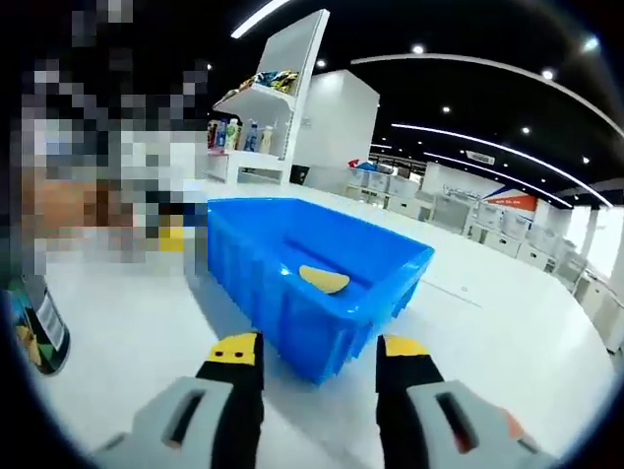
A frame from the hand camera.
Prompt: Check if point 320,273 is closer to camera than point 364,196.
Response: Yes.

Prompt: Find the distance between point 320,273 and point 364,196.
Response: 2588 mm.

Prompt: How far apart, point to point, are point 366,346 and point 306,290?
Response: 101 mm.

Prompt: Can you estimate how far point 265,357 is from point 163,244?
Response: 230 mm.

